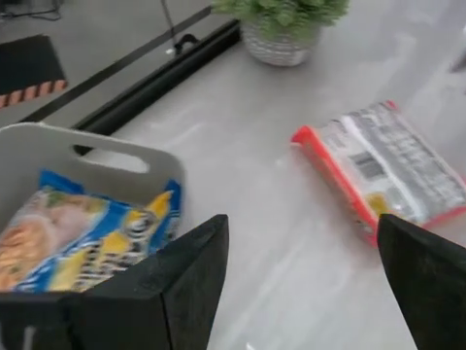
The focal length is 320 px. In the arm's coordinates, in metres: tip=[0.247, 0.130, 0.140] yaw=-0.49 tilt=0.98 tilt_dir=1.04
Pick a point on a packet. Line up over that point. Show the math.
Packet: at (390, 175)
Where the gripper would land: (276, 322)
Offset right in the picture: about 0.094 m
Offset up in the picture: about 0.108 m
Picture right, in the arm's axes = (cos(yaw), sin(yaw)) = (cos(-0.49), sin(-0.49)) = (0.882, -0.471)
Picture up, in the arm's axes = (-sin(yaw), cos(yaw)) = (0.471, 0.882)
Move = offset right * picture right + offset up * picture up = 0.094 * (0.882, -0.471) + 0.108 * (0.471, 0.882) = (0.134, 0.051) m
Target = tip + move = (0.247, 0.130) + (0.134, 0.051) = (0.381, 0.181) m
Length of the move = sqrt(0.134^2 + 0.051^2) = 0.143 m
Already lined up (within 0.02 m)? 0.143 >= 0.02, so no
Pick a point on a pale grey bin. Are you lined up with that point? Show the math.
Pale grey bin: at (27, 147)
Where the gripper would land: (276, 322)
Offset right in the picture: about -0.171 m
Offset up in the picture: about 0.089 m
Picture right, in the arm's axes = (cos(yaw), sin(yaw)) = (cos(-0.49), sin(-0.49)) = (0.882, -0.471)
Picture up, in the arm's axes = (-sin(yaw), cos(yaw)) = (0.471, 0.882)
Move = offset right * picture right + offset up * picture up = -0.171 * (0.882, -0.471) + 0.089 * (0.471, 0.882) = (-0.109, 0.159) m
Target = tip + move = (0.247, 0.130) + (-0.109, 0.159) = (0.138, 0.289) m
Length of the move = sqrt((-0.109)^2 + 0.159^2) = 0.193 m
Lined up (within 0.02 m)? 0.193 >= 0.02, so no
